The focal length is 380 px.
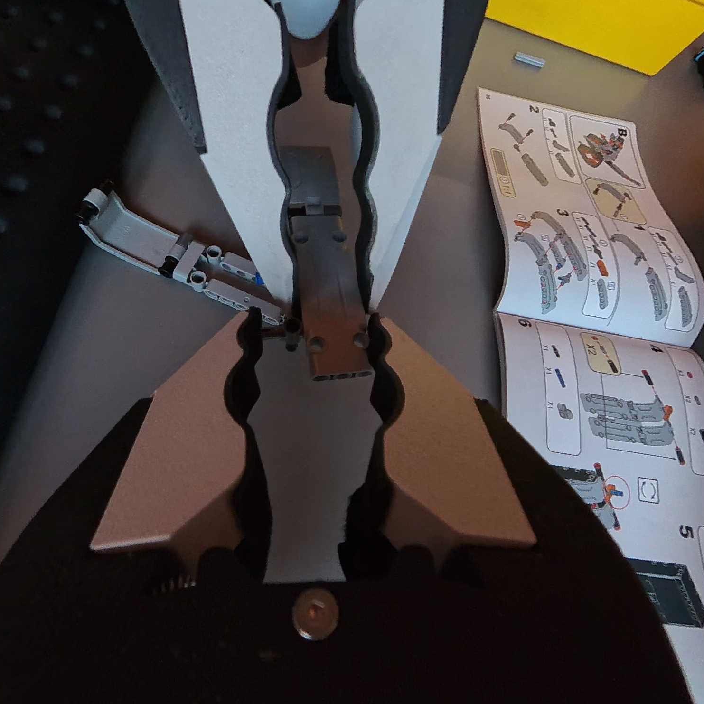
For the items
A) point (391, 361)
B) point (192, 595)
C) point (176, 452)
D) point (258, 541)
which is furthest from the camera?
point (258, 541)

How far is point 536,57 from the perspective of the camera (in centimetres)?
31.0

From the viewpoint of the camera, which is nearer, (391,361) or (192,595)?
(192,595)

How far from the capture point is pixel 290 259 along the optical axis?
0.126m

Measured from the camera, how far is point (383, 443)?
0.267 ft

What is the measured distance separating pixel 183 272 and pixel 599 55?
0.374m

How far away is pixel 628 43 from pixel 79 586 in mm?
453

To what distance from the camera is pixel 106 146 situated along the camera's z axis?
18.0 centimetres

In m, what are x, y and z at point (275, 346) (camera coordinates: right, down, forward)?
(-0.039, -0.003, 0.185)

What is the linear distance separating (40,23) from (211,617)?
0.287m

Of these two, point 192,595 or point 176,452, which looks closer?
point 192,595

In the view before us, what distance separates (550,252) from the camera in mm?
221

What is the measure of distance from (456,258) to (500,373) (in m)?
0.070

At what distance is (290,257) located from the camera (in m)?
0.126

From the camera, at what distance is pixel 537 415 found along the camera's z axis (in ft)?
0.651

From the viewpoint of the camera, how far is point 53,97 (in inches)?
6.85

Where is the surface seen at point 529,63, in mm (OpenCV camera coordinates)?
(133, -220, 303)
